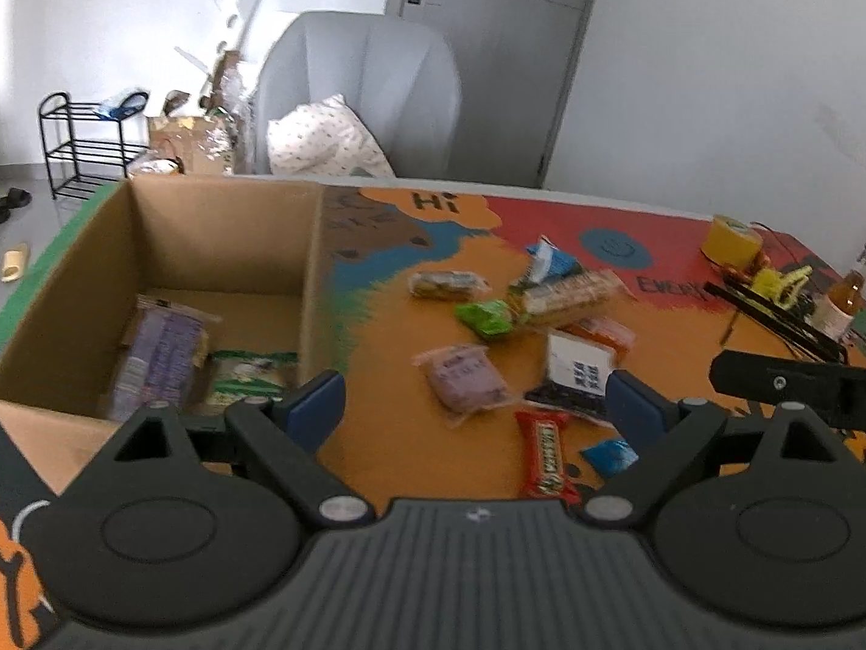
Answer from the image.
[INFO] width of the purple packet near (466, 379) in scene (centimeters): 4.2
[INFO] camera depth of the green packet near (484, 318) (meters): 0.340
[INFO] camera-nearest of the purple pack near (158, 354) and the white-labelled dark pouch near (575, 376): purple pack
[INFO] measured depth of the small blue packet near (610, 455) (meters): 0.265
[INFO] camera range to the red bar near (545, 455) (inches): 9.8
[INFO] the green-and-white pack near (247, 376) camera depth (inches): 9.0
